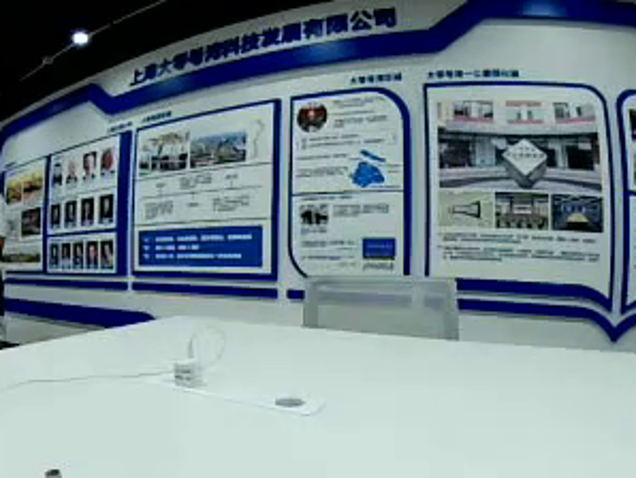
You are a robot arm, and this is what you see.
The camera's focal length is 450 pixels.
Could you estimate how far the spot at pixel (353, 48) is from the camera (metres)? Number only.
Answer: 2.42
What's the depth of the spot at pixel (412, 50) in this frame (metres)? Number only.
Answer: 2.28
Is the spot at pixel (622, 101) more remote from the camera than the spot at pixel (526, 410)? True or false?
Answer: True
